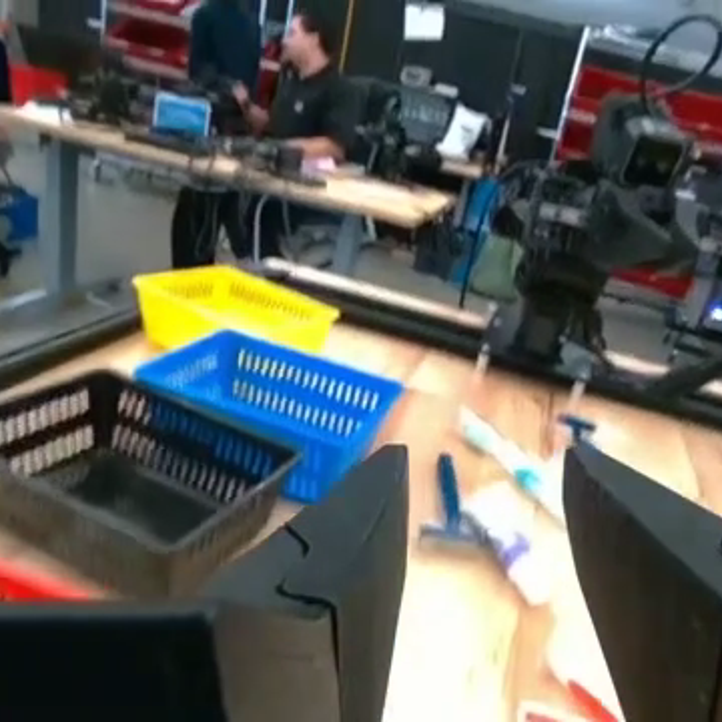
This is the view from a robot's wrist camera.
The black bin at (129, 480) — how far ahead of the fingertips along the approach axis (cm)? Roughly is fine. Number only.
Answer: 25
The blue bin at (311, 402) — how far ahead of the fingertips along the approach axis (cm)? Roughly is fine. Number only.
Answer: 37
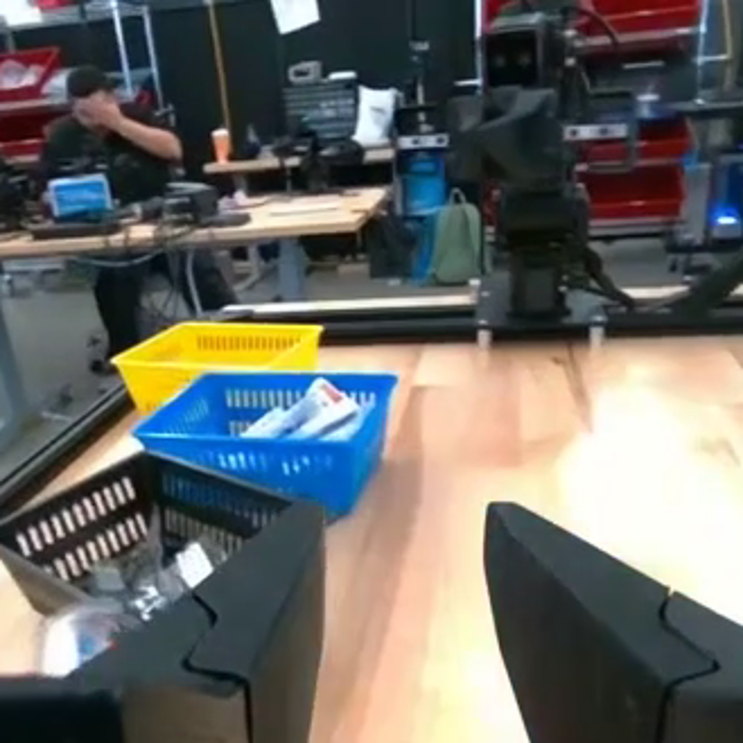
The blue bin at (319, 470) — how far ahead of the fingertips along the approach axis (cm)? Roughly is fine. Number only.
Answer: 31
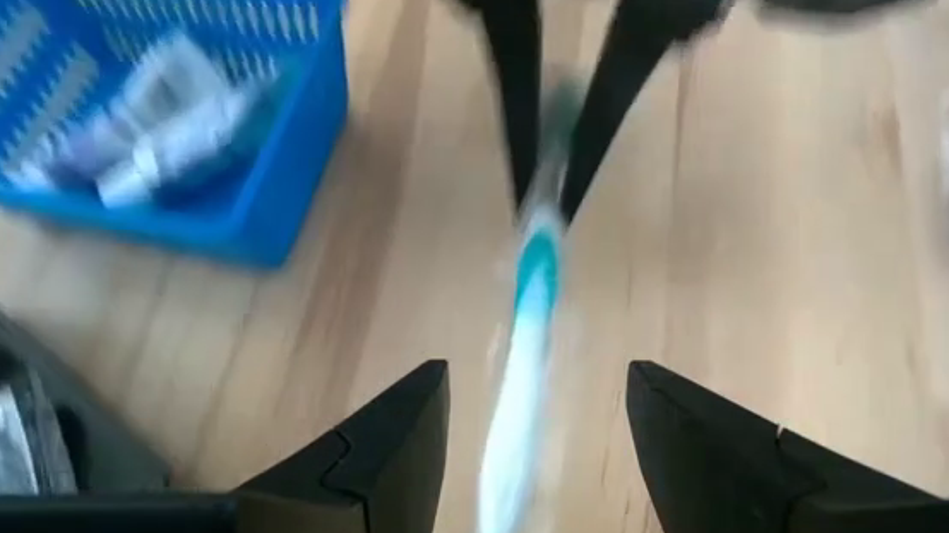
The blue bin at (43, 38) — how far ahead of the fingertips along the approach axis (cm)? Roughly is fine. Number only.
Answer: 16
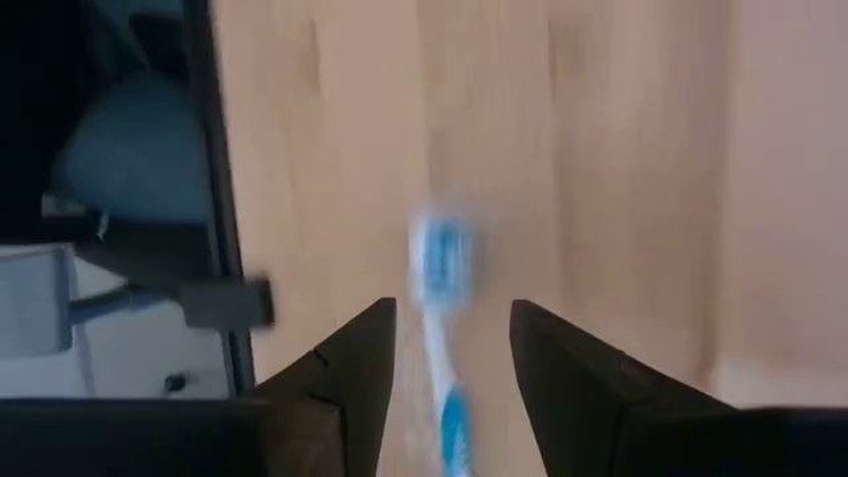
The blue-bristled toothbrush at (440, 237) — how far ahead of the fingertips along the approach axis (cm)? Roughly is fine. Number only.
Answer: 5
